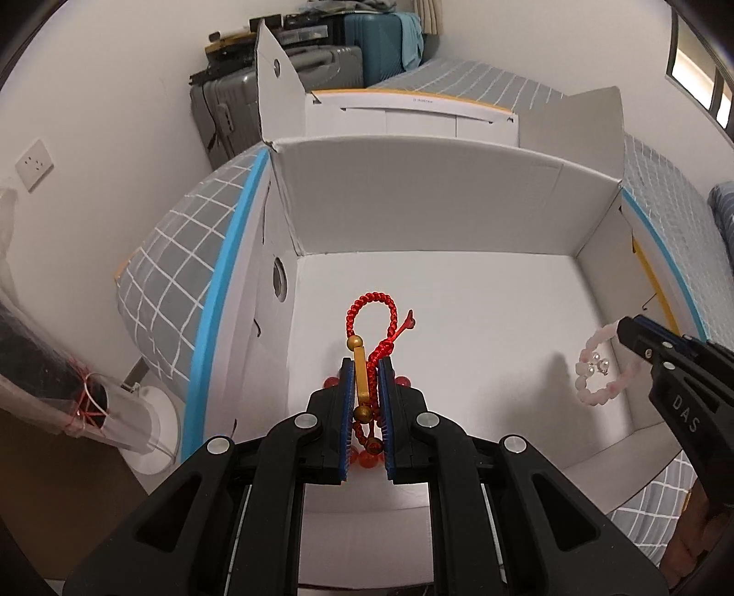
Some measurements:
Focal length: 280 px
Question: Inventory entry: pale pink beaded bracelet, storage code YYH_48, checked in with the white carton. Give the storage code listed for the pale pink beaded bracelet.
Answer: The storage code listed for the pale pink beaded bracelet is YYH_48.

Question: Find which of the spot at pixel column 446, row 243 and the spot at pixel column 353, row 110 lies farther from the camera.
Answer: spot at pixel column 353, row 110

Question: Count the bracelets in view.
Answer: Two bracelets

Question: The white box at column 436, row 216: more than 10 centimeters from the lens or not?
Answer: yes

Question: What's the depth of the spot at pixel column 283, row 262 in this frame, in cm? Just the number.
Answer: 22.0

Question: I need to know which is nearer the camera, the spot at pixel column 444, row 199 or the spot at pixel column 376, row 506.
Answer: spot at pixel column 376, row 506

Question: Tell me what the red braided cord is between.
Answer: The red braided cord is between the two black jaws of the gripper in the middle.

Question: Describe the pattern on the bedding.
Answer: The bedding is grey with a grid of white lines.

